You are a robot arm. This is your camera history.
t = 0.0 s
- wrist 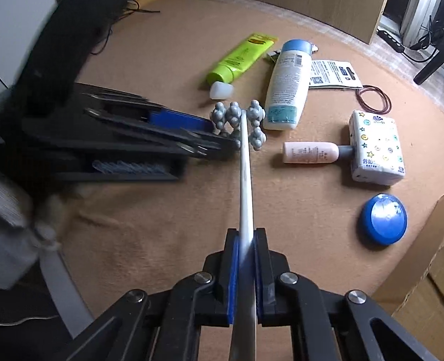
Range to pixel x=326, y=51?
276 millimetres
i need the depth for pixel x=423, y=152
185 millimetres
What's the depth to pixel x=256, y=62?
284 millimetres
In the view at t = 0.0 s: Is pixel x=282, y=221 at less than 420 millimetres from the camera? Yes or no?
yes
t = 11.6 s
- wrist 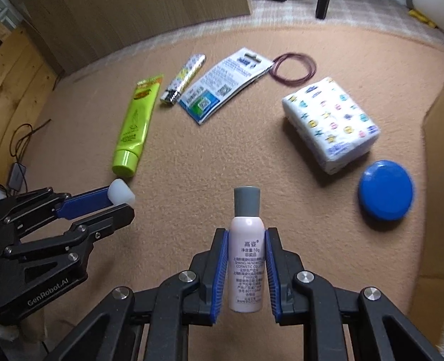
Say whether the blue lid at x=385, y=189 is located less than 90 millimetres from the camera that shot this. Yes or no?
no
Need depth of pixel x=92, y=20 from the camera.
325 millimetres
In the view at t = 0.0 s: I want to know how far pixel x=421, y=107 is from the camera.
209 millimetres
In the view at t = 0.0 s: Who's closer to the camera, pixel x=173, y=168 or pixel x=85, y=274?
pixel x=173, y=168
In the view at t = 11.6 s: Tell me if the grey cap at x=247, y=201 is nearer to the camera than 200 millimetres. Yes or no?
yes
